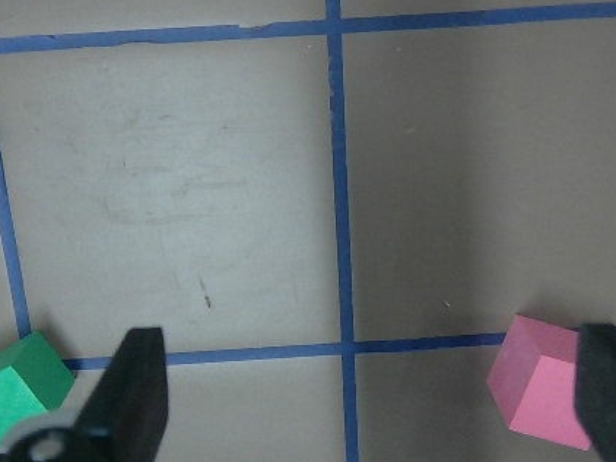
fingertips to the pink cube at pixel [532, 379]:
13.3 inches
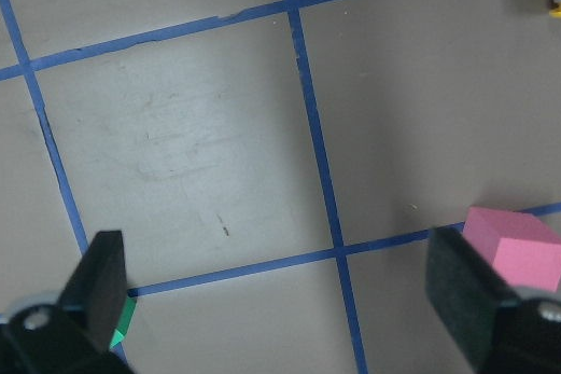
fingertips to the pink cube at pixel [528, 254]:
13.6 inches
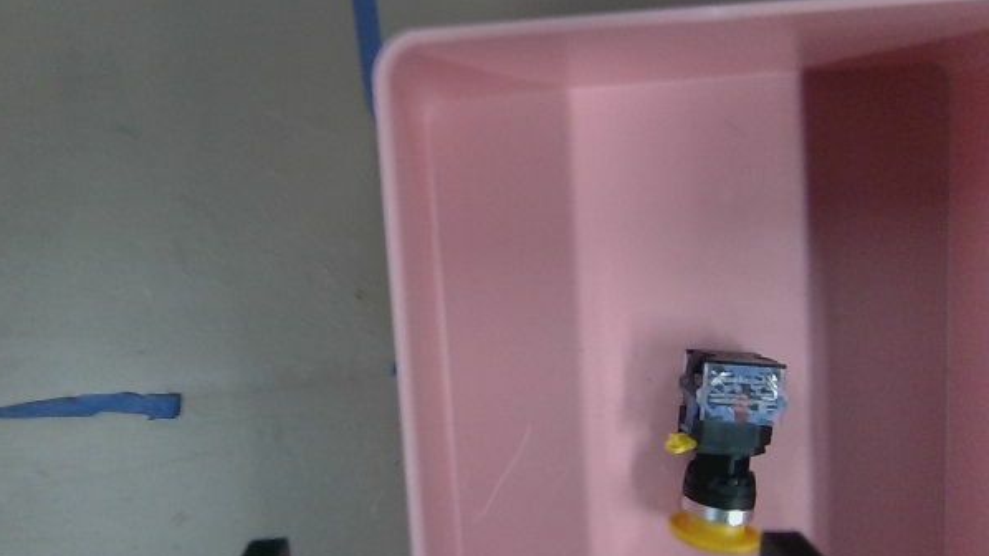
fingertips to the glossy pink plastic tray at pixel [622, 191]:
7.7 inches
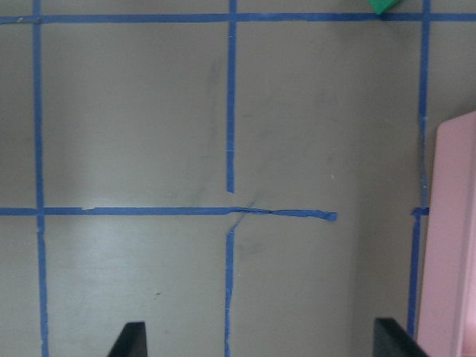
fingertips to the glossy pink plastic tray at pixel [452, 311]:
13.4 inches
